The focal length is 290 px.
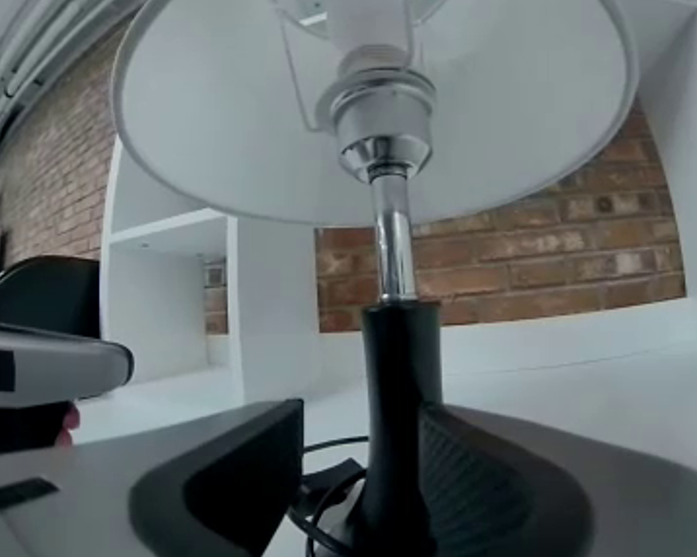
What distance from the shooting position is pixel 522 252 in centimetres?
49.5

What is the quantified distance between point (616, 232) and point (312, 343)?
60.9cm

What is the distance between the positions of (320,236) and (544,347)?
0.470 m

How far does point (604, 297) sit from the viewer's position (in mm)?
443

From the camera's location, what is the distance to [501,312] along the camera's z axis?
501 mm

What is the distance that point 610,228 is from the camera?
444 millimetres

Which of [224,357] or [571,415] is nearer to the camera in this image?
[571,415]

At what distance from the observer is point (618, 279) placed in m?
0.436

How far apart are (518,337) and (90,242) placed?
1.353m

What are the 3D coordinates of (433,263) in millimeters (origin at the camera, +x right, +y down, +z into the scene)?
(161, -27, 544)

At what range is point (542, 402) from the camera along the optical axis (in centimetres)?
37.0

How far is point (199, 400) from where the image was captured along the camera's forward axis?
1.230 ft

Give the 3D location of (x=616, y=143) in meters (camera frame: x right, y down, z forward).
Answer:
(0.550, -0.274, 0.438)

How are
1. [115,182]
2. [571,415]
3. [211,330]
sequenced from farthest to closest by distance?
[211,330] > [115,182] > [571,415]

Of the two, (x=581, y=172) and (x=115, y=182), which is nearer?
(x=115, y=182)

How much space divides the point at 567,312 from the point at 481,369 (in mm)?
204

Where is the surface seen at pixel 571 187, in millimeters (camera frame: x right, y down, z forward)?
(432, -172, 470)

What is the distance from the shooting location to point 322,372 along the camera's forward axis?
0.516 m

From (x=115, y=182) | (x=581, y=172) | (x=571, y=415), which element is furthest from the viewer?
(x=581, y=172)

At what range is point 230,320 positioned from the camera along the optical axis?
1.023ft

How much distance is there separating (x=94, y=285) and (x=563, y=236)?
0.832 metres

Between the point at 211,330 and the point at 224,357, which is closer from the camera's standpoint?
the point at 224,357

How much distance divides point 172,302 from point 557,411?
2.183 ft
